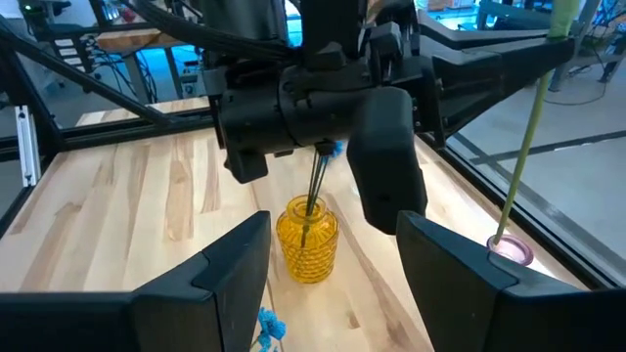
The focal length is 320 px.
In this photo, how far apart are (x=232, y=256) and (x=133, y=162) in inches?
24.90

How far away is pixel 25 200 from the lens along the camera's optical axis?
20.79 inches

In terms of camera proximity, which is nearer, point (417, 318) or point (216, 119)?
point (216, 119)

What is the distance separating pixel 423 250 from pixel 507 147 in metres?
2.41

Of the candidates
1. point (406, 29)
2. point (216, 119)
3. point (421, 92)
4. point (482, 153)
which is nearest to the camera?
point (421, 92)

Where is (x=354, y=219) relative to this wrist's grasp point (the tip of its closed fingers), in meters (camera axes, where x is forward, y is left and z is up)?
(0.363, -0.053, -0.051)

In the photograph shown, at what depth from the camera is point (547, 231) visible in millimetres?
422

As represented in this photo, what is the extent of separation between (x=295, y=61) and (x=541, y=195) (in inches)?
79.10

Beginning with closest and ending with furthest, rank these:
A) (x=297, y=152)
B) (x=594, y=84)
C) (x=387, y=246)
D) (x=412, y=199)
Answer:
(x=412, y=199)
(x=387, y=246)
(x=297, y=152)
(x=594, y=84)

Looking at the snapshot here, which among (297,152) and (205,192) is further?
(297,152)

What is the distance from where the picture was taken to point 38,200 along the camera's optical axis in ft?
1.73

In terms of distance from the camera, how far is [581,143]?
2136 millimetres

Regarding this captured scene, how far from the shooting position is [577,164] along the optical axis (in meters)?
1.94

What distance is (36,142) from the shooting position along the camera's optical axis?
1.938 feet

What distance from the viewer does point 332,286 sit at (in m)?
0.38

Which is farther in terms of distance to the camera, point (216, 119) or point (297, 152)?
point (297, 152)

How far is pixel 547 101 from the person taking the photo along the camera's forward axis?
2648 millimetres

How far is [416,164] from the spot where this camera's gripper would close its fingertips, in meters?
0.04

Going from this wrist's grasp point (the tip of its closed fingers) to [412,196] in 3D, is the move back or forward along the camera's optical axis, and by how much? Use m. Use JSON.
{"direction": "forward", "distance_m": 0.020}

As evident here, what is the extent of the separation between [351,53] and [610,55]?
12.554ft

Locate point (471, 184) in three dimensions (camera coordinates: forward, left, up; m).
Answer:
(0.527, -0.267, -0.019)

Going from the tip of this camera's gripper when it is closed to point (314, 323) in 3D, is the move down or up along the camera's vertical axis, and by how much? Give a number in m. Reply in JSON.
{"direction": "down", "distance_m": 0.146}

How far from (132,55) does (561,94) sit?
3.25 metres

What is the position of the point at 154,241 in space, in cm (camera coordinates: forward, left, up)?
(45.0, 22.4, -9.7)

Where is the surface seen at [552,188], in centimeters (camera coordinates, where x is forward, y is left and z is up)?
(177.8, -136.0, -8.9)

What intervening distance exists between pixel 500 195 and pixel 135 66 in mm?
1660

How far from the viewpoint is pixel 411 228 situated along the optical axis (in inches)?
3.72
